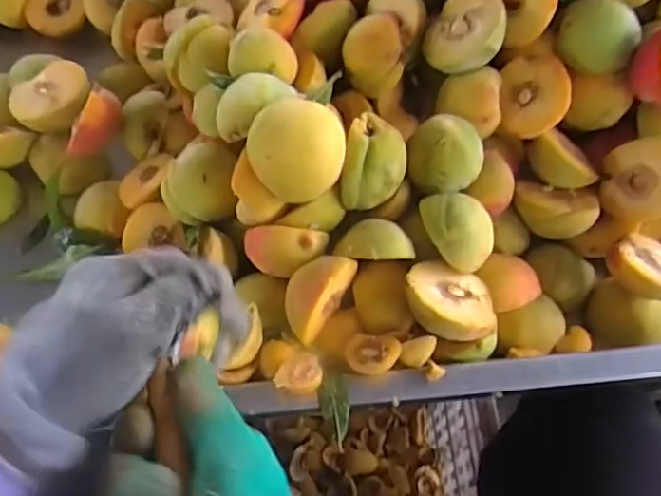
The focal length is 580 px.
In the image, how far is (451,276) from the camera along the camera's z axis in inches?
16.24

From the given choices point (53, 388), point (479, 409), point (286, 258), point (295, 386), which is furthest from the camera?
point (479, 409)

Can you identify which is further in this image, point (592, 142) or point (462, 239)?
point (592, 142)

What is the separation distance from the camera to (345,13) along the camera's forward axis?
0.461m

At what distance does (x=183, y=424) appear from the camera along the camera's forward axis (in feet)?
0.878

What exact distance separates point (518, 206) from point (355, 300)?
15.8cm

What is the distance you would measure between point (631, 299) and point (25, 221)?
0.508m

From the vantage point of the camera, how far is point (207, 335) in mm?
321

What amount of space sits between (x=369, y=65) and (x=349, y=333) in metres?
0.202

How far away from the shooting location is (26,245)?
492mm

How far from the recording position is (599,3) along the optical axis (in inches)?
16.89

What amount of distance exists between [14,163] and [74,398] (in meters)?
0.321

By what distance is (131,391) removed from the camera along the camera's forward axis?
276mm

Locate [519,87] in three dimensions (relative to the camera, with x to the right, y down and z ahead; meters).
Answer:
(0.145, -0.122, 0.442)

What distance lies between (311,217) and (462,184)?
0.382 ft

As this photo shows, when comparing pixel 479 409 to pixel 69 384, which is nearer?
pixel 69 384

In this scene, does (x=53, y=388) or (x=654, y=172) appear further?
(x=654, y=172)

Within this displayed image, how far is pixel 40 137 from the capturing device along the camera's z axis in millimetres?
511

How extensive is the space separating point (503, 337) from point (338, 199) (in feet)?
0.516

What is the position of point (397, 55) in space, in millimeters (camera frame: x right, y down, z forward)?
(50, -145, 435)

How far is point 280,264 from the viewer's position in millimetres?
415

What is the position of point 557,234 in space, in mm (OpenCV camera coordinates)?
(176, -11, 451)

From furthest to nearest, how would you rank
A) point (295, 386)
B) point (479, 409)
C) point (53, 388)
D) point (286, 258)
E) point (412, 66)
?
point (479, 409)
point (412, 66)
point (286, 258)
point (295, 386)
point (53, 388)
